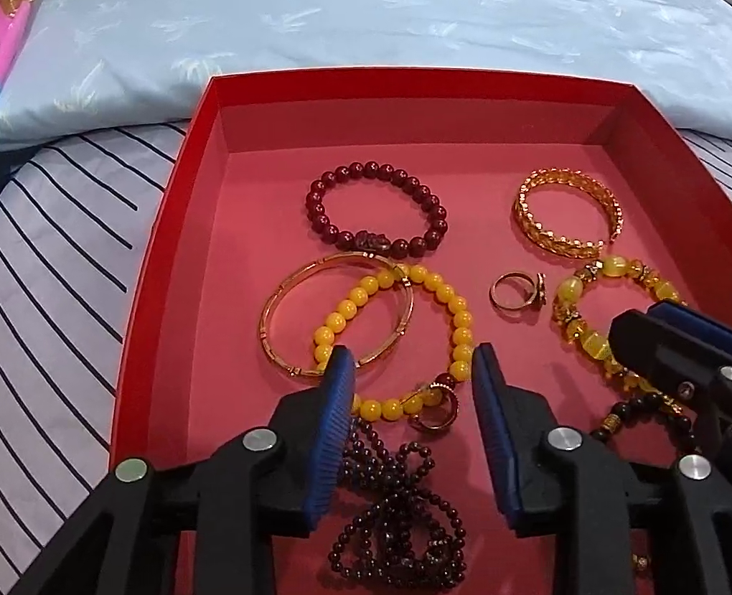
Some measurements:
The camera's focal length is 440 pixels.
For this image, determine the depth of point column 87, row 443.
14.1 centimeters.
How far from the camera would you say point column 255, row 92 is?
19.5 centimeters.
What distance separates point column 161, row 375 from the camera?
13.1 centimeters.
Say whether point column 142, row 94 is located less than 50 centimeters from the camera that shot this. Return a boolean.
True
What's the range from the camera to point column 413, row 562?
11.9 centimeters.
How much distance separates the camera from point column 469, row 554?
12.4 centimeters.
How far does point column 161, row 375 sit from point column 142, row 94?
17.5 centimeters.
Depth of point column 568, row 65 from the viewer?
23.9 centimeters.
